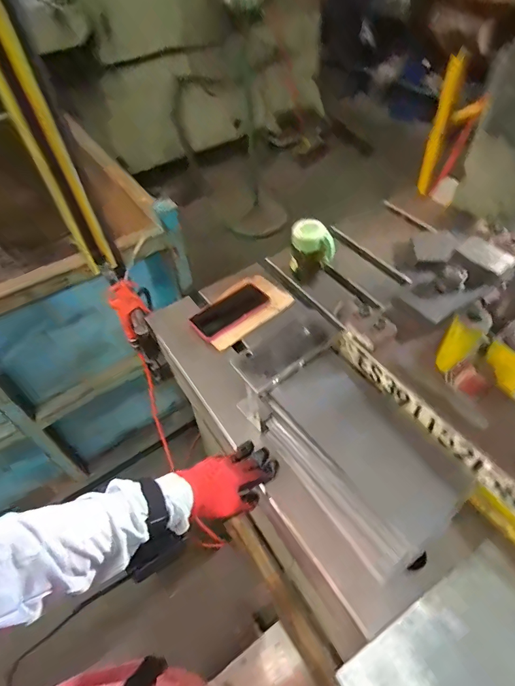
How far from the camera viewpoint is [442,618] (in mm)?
494

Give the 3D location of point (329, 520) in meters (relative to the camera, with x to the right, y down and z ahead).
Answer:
(0.111, 0.272, 0.616)

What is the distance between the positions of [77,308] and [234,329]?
1.583ft

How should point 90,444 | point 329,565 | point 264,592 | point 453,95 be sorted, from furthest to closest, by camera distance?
point 90,444 → point 264,592 → point 453,95 → point 329,565

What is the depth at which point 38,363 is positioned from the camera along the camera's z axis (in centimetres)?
109.5

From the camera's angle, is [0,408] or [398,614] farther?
[0,408]

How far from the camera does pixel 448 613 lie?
49.5cm

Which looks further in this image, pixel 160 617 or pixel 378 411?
pixel 160 617

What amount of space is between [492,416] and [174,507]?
15.92 inches

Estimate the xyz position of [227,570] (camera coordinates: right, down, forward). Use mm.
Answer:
(-100, 763, 1349)

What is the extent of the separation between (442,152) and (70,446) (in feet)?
5.00

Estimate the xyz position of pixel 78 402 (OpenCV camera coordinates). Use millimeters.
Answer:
(-545, 182, 1219)

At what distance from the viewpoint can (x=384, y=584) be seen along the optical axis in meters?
0.53

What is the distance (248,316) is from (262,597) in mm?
1019

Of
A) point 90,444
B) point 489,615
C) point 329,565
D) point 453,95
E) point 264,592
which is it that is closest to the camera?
point 489,615

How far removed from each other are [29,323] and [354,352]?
0.80 metres

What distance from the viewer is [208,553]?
136.4 centimetres

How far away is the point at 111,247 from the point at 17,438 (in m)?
0.67

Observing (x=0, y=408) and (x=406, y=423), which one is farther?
(x=0, y=408)

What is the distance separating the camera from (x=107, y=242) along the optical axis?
0.92 meters

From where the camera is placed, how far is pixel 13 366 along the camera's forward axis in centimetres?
107.0

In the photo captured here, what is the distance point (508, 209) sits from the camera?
86.8 cm

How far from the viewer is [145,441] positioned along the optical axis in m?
1.74
